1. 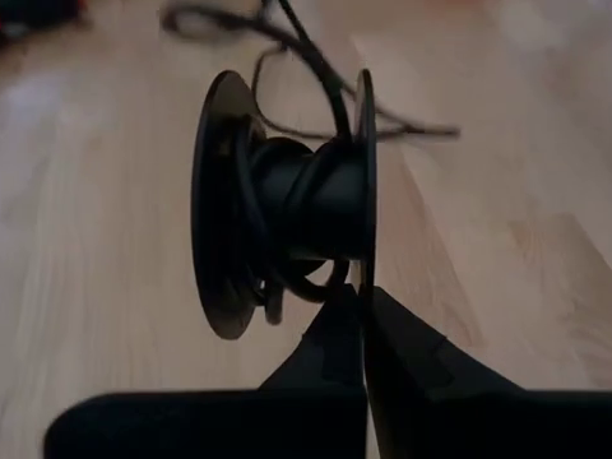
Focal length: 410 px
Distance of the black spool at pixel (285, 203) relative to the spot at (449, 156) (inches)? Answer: 8.5 in
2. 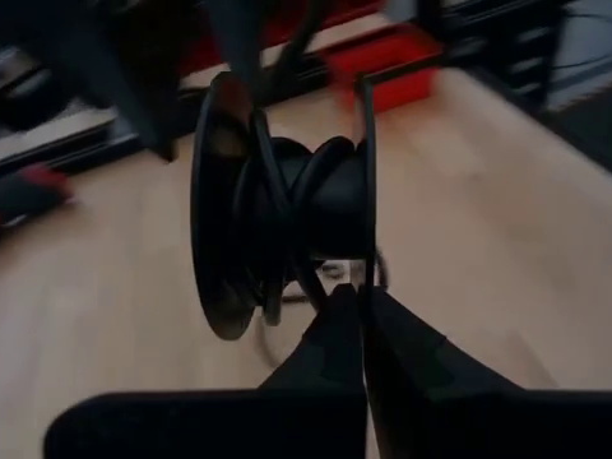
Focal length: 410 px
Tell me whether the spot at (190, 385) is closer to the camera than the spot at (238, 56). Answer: No
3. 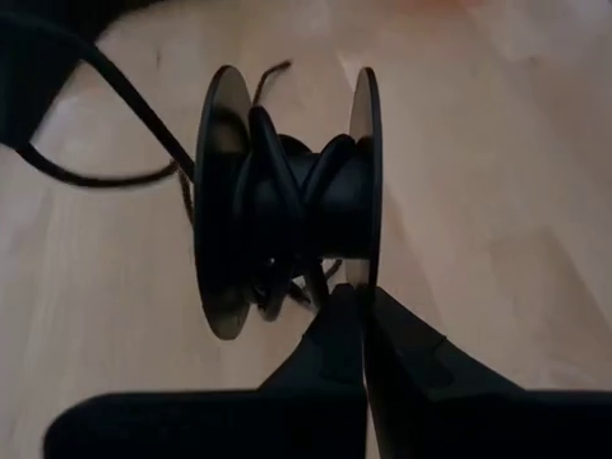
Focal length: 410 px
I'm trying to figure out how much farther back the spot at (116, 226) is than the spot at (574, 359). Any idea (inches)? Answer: 4.2 in
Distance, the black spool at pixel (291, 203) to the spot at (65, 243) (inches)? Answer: 10.8 in
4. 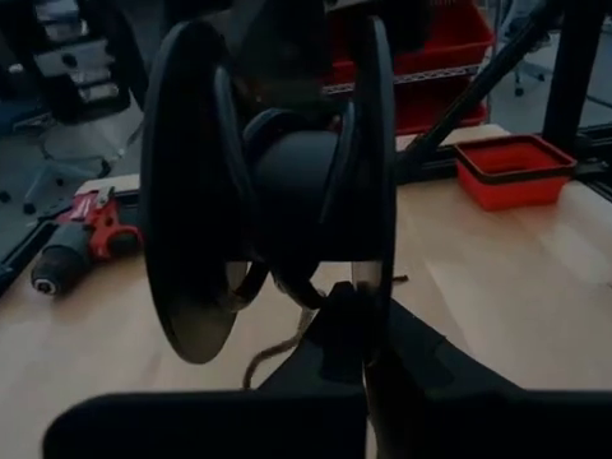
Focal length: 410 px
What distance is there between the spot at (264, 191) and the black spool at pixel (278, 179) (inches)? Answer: 0.2 in
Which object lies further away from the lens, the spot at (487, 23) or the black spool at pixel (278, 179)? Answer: The spot at (487, 23)
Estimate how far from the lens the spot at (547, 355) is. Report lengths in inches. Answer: 12.1 in
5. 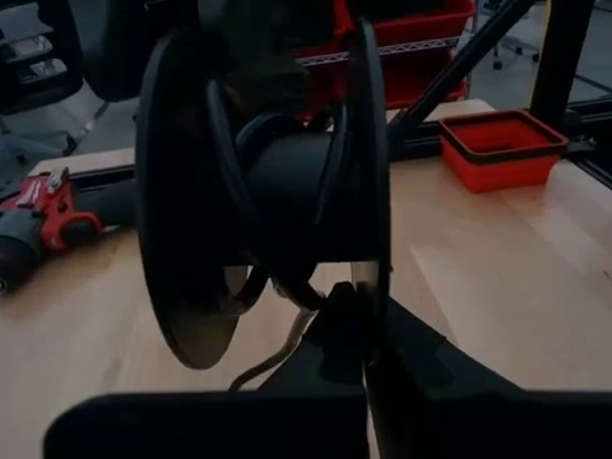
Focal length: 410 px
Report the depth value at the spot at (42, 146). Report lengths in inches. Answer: 105.9 in
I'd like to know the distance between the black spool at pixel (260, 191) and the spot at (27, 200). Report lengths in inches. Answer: 17.9 in
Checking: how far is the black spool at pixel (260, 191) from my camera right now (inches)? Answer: 4.0 in
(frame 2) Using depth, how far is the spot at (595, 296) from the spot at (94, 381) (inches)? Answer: 14.5 in
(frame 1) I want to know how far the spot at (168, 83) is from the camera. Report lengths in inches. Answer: 14.2 in
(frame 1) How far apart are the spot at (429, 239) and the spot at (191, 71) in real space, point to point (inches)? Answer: 10.0 in
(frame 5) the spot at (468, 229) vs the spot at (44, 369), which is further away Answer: The spot at (468, 229)
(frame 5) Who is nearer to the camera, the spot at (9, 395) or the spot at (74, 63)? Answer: The spot at (74, 63)
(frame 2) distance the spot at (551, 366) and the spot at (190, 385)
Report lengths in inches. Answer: 9.5 in
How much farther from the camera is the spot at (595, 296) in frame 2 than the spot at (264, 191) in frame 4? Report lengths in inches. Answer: 6.6 in
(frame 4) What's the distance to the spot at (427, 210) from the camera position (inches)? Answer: 20.3 in
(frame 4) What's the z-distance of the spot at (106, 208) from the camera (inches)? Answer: 20.5 in
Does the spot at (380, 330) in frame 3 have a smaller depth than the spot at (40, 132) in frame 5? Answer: Yes
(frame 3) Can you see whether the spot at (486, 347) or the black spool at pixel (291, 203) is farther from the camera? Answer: The spot at (486, 347)
